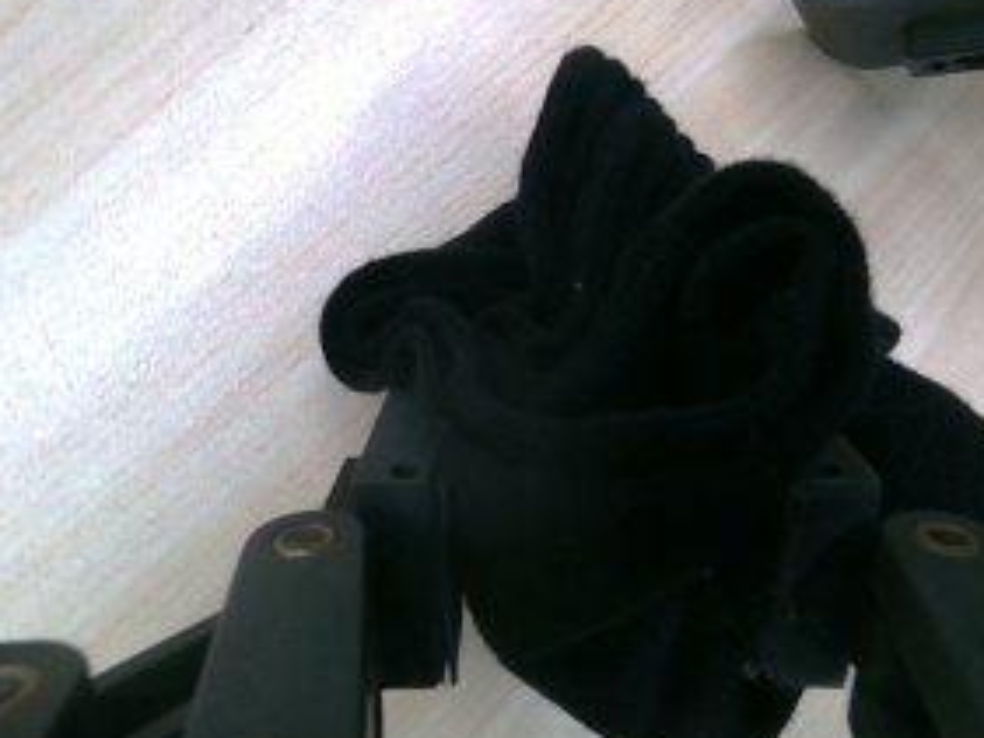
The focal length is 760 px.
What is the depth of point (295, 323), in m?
0.114
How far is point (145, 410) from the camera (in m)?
0.110
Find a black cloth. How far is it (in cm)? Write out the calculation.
Position in the image: (639, 337)
Endpoints: (473, 617), (867, 269)
Size in pixels = sqrt((867 - 473)^2 + (617 - 269)^2) = 526 px
Physical size: about 5.4 cm
Distance = focal length * physical size / size in pixels = 760 * 5.4 / 526 = 7.8 cm
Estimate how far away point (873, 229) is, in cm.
13.4
